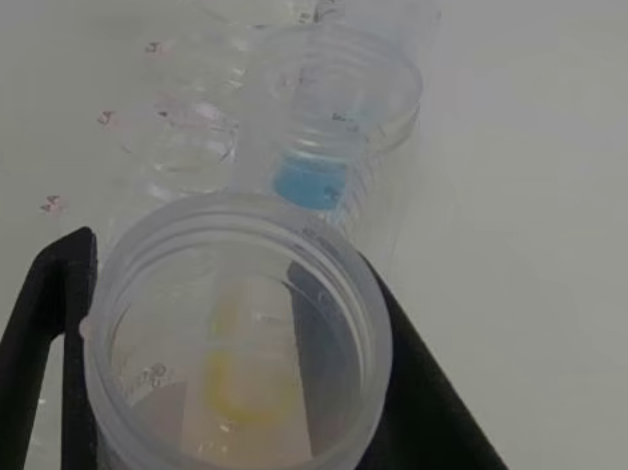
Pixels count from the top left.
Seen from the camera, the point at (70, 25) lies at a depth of 378 mm.
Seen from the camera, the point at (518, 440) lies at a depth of 272 mm.
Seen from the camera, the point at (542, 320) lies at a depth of 313 mm.
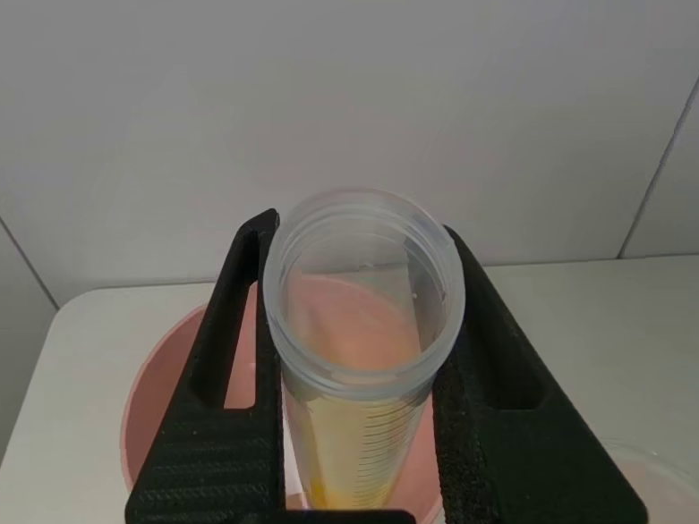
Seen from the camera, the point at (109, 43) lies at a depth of 264 mm.
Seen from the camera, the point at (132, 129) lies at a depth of 302 mm.
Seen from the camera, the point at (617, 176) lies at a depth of 353 mm.
